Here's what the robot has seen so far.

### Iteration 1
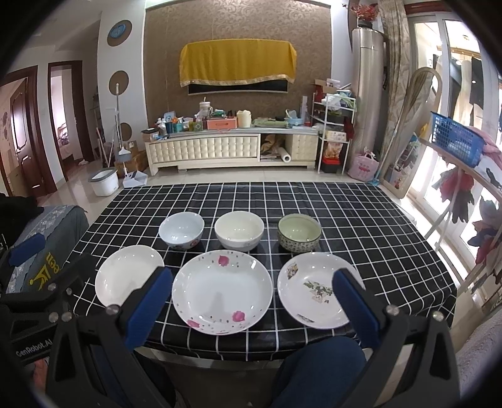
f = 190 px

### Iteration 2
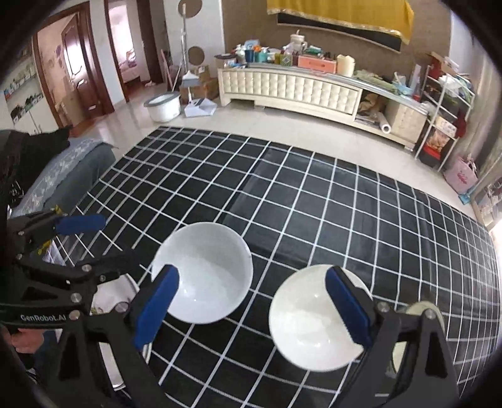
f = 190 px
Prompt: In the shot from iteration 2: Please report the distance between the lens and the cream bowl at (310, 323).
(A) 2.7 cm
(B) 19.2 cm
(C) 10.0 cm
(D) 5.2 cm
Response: B

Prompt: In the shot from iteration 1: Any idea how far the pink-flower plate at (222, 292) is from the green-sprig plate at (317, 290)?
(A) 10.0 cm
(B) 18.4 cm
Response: B

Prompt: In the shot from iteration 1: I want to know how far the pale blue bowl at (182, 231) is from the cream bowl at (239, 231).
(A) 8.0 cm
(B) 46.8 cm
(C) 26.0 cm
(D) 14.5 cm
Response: D

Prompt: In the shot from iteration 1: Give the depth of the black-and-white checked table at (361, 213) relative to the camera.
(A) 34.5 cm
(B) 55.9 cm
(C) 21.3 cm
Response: B

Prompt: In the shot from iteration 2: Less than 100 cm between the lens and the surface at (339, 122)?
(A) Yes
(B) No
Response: B

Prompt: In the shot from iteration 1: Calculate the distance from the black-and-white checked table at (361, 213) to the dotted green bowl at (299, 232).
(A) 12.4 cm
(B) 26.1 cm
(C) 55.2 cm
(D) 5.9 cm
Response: B

